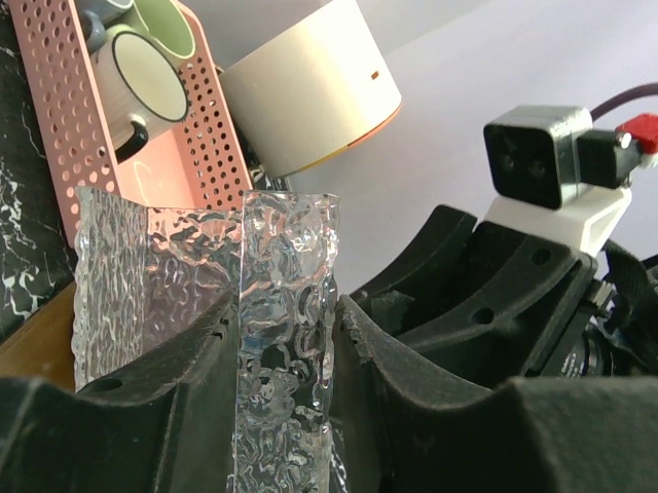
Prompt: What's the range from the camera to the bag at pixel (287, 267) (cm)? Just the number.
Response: 13.2

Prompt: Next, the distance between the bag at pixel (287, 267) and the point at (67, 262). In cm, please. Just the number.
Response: 30.6

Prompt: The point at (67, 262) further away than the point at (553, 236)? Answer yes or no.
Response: yes

